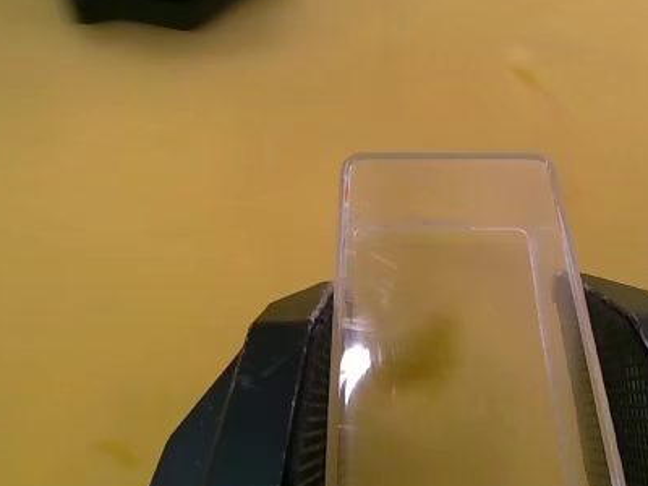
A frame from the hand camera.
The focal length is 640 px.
<question>Estimate the real-world distance between the spot at (605, 400) and the spot at (287, 375).</question>
<answer>0.038m</answer>
<question>is the spot at (287, 375) further away than 0.1m from cam</question>
<answer>nope</answer>
<question>How far apart, point to point, are the spot at (579, 358) and the spot at (399, 170)?</question>
<answer>0.043m</answer>
<question>Depth reading at the spot at (311, 384)?</question>
<answer>0.071m</answer>
<question>which one closer to camera, the spot at (605, 400) or the spot at (399, 170)?</question>
<answer>the spot at (605, 400)</answer>
